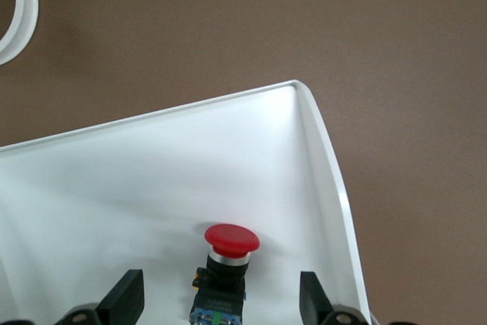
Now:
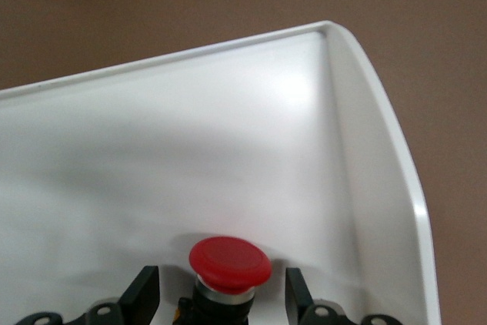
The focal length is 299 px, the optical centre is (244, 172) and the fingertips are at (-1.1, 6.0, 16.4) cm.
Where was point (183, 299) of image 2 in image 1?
[200, 268]
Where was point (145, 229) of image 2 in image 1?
[173, 220]
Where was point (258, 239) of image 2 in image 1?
[252, 226]
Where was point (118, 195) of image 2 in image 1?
[153, 199]
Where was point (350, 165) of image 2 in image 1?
[315, 177]
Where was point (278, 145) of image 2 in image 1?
[266, 165]
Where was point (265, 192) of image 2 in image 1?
[257, 196]
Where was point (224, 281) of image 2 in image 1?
[228, 249]
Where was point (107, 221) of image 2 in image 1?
[148, 215]
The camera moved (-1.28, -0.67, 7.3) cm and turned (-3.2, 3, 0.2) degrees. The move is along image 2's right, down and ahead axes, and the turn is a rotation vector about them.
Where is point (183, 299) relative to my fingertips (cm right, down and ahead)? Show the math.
Match in image 1: (200, 268)
Lens distortion: small
Without the rotation = (200, 268) rotated by (3.2, -3, -0.2) degrees = (185, 251)
Parallax in y = 251 - 299 = -48 px
Pixels from centre = 251 - 172 = 79 px
Depth = (focal length * move down - pixels from centre * move ahead) / parallax = (299 * (-0.67) - 79 * 7.3) / (-48) = (-200.33 - 576.7) / (-48) = -777.03 / (-48) = 16.2 cm
Right of the camera = (x - centre x) * depth / focal length = (183 - 244) * 16.2 / 299 = -3.3 cm
Down from the camera = (y - centre y) * depth / focal length = (299 - 172) * 16.2 / 299 = 6.9 cm
From the fingertips = (right, down, depth) - fingertips = (-3.3, 6.9, 16.2) - (-1.1, 6.0, 16.4) = (-2.2, 0.9, -0.2) cm
Between the fingers? maybe
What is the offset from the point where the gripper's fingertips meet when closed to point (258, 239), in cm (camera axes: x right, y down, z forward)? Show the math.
Match in image 1: (252, 226)
Lens distortion: small
Without the rotation = (252, 226) rotated by (3.2, -3, -0.2) degrees = (236, 209)
Parallax in y = 209 - 239 = -30 px
Pixels from centre = 209 - 172 = 37 px
Depth = (focal length * move down - pixels from centre * move ahead) / parallax = (299 * (-0.67) - 37 * 7.3) / (-30) = (-200.33 - 270.1) / (-30) = -470.43 / (-30) = 15.7 cm
Right of the camera = (x - centre x) * depth / focal length = (258 - 244) * 15.7 / 299 = 0.7 cm
Down from the camera = (y - centre y) * depth / focal length = (239 - 172) * 15.7 / 299 = 3.5 cm
From the fingertips = (right, down, depth) - fingertips = (0.7, 3.5, 15.7) - (-1.1, 6.0, 16.4) = (1.8, -2.5, -0.7) cm
Between the fingers? no
